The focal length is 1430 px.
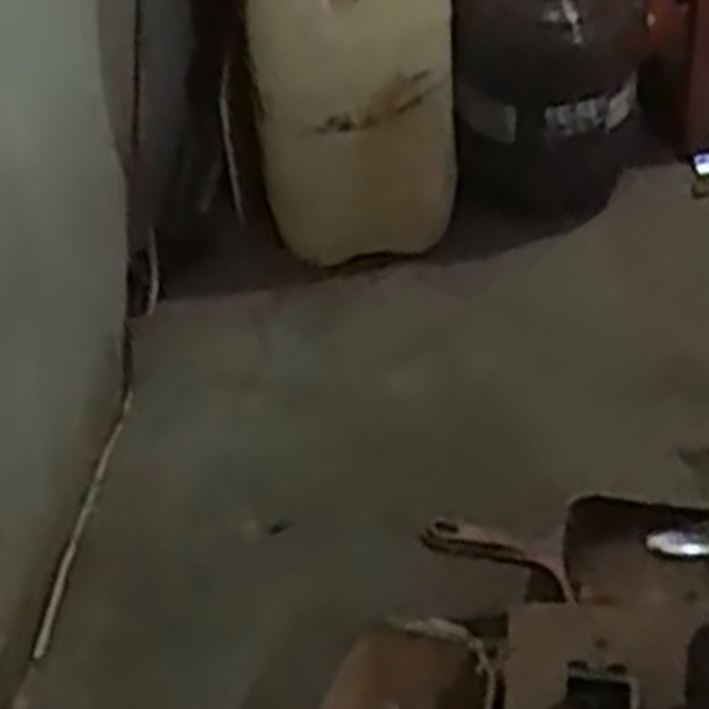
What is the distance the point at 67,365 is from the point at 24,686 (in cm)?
34.5

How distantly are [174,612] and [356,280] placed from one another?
0.59 metres

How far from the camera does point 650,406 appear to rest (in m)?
1.72

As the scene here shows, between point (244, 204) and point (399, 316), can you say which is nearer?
point (399, 316)

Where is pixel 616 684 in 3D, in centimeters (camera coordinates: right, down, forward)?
(20.4, 25.7, 113.1)

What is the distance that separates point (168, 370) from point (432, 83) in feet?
1.58

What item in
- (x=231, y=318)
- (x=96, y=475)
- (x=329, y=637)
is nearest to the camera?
(x=329, y=637)

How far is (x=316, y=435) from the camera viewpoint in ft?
5.35

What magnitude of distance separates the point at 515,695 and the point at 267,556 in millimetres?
364

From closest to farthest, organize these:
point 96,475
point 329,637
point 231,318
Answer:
point 329,637, point 96,475, point 231,318

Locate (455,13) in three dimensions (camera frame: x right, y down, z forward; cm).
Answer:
(12.5, -42.1, 174.5)

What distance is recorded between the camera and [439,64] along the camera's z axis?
175.2 cm

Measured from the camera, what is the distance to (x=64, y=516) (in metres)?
1.52

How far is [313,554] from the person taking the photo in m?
1.51

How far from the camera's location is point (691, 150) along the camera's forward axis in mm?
2018

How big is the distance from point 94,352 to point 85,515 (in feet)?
0.61

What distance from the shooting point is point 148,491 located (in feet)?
5.38

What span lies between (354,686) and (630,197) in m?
1.00

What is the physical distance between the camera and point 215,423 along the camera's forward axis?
1693 millimetres

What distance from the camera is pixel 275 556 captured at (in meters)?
1.52

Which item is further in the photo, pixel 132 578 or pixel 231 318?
pixel 231 318

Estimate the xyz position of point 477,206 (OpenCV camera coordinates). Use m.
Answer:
(0.166, -0.199, 1.920)
